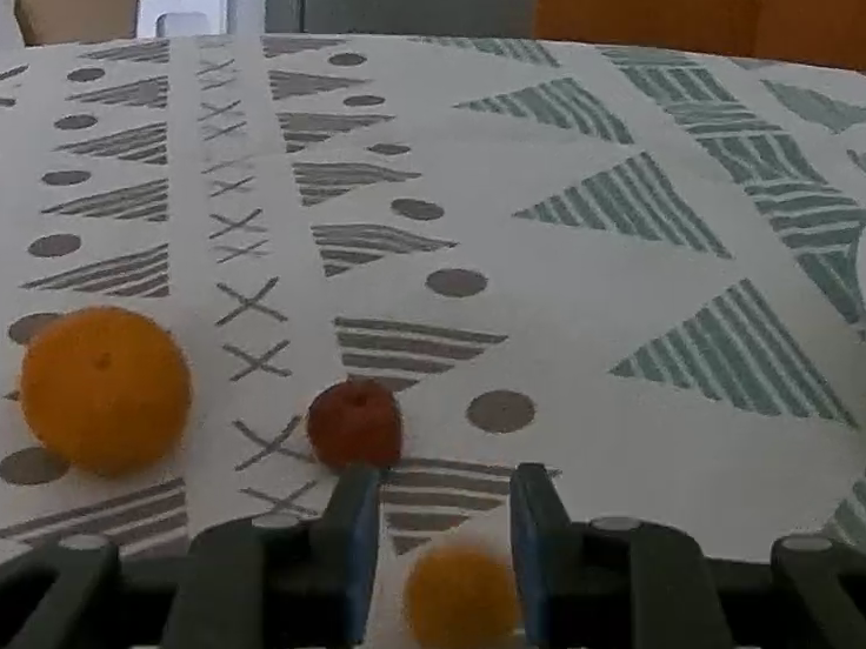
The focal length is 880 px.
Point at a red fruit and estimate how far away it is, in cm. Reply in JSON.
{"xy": [354, 422], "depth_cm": 20.7}
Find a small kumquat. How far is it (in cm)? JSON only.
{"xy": [463, 599], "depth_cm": 16.7}
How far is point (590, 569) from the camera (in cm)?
10.1
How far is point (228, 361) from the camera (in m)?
0.234
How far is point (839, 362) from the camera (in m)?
0.267
